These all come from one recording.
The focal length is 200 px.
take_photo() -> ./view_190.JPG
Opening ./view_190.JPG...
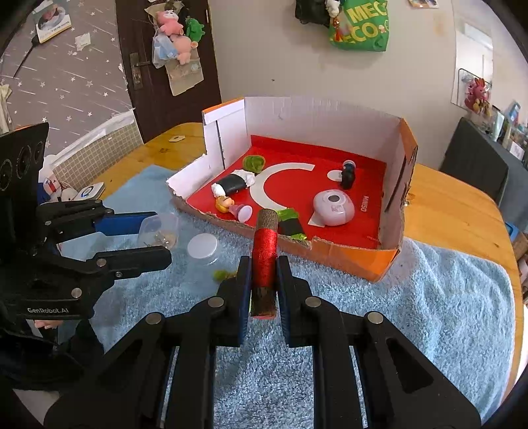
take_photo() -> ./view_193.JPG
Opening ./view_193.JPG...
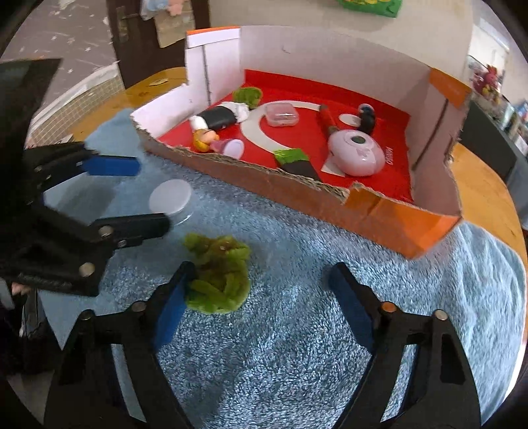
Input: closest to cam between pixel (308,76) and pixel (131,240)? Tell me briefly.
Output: Pixel (131,240) is in front.
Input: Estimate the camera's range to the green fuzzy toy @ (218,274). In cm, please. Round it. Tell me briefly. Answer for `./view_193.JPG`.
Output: Around 10 centimetres.
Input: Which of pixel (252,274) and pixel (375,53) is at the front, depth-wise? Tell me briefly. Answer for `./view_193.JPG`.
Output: It looks like pixel (252,274) is nearer.
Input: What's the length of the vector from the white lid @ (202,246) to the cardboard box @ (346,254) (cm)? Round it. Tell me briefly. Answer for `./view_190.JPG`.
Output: ~15 centimetres
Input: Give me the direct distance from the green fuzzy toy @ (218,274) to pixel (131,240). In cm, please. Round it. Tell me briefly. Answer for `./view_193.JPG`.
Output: I get 5 centimetres.
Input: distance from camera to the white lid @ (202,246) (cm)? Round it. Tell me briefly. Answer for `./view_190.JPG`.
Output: Around 21 centimetres.
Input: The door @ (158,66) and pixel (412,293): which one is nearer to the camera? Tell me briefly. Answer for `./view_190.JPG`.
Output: Pixel (412,293).
